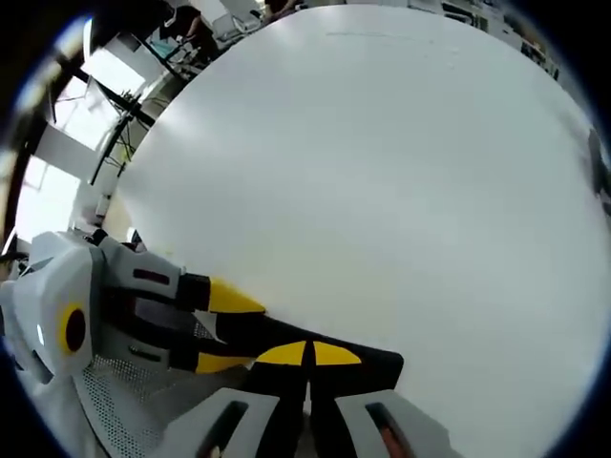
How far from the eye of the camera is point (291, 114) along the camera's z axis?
0.199 metres

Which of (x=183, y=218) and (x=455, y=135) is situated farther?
(x=183, y=218)

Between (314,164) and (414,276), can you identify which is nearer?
(414,276)

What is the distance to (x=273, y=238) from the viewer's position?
6.59 inches

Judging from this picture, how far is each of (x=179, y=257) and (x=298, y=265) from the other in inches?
5.92

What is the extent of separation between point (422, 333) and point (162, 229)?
0.316 metres

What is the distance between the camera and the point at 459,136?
0.132 metres

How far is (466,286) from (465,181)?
87mm

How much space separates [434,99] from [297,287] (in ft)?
0.815

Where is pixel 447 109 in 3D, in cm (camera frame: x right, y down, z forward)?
(15.3, -14.9, 14.1)

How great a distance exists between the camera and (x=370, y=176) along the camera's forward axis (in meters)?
0.152

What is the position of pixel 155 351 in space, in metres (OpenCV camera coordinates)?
(-0.107, 0.075, 0.098)

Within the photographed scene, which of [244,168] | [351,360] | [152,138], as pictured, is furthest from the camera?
[152,138]

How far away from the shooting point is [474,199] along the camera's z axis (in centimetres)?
12.0

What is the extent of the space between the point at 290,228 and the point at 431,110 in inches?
7.70

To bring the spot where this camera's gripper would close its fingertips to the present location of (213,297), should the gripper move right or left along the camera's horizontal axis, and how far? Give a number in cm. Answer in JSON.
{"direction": "left", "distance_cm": 7.3}

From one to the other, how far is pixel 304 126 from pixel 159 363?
0.829 feet

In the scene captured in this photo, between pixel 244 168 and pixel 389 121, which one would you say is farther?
pixel 244 168

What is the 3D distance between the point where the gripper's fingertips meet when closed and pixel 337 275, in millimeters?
39

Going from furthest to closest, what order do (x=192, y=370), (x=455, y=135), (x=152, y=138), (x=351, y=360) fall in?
(x=152, y=138), (x=455, y=135), (x=192, y=370), (x=351, y=360)

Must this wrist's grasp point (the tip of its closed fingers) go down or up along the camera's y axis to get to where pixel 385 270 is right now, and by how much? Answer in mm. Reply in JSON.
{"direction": "up", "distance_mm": 38}

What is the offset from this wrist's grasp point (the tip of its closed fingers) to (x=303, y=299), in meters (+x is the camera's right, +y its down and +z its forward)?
(-0.014, -0.015, 0.020)

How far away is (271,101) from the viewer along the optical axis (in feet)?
0.722

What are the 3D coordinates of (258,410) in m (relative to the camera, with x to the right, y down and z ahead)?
(-0.015, 0.049, 0.044)

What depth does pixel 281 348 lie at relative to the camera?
0.089 m

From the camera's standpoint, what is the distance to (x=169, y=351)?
0.105 metres

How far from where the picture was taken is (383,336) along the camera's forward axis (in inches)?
4.86
